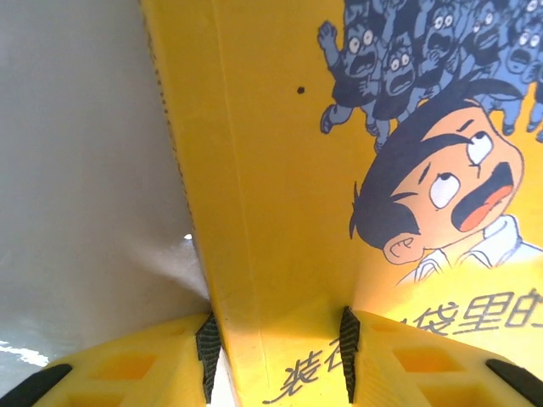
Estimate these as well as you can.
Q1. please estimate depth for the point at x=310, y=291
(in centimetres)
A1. 8.0 centimetres

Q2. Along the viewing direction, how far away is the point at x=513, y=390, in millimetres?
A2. 54 millimetres

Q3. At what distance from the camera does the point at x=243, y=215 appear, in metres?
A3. 0.065 metres

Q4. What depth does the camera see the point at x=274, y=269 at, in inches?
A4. 2.9 inches

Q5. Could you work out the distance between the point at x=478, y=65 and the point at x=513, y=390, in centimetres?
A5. 5.6 centimetres

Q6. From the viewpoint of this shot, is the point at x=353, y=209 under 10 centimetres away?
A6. yes

